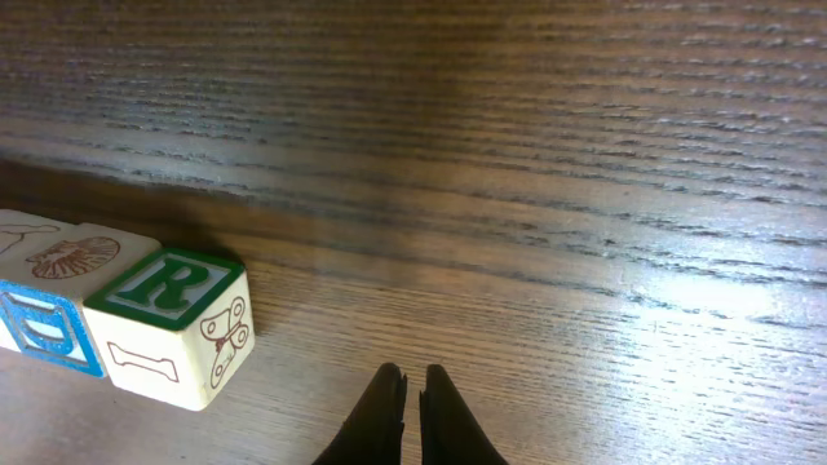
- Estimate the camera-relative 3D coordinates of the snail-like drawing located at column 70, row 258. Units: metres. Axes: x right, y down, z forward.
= [-0.094, 0.008, 0.116]
